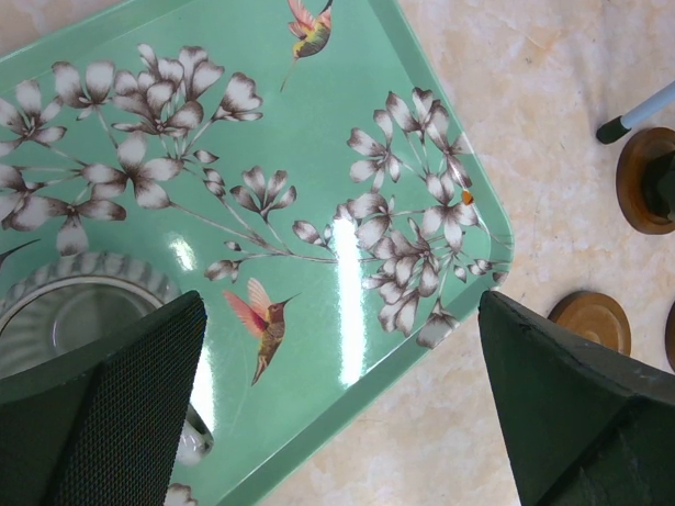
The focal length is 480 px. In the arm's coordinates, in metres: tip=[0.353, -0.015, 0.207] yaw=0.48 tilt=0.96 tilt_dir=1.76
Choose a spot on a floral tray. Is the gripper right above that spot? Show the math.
Floral tray: at (215, 137)
Where the gripper would land: (239, 279)
Gap right in the image ≈ -0.018 m
Gap up in the image ≈ 0.094 m
Image right, in the arm's axes = (cos(yaw), sin(yaw)) = (cos(0.48), sin(0.48)) = (0.887, 0.462)
Image up, in the arm's axes = (-sin(yaw), cos(yaw)) = (-0.462, 0.887)
Move = gap right * image right + gap up * image up = -0.018 * (0.887, 0.462) + 0.094 * (-0.462, 0.887) = (-0.059, 0.075) m
Goal = tip + move = (0.353, -0.015) + (-0.059, 0.075) = (0.294, 0.060) m
Length of the move = sqrt((-0.059)^2 + 0.075^2) = 0.095 m
Lined up (within 0.02 m)? 0.095 >= 0.02, so no
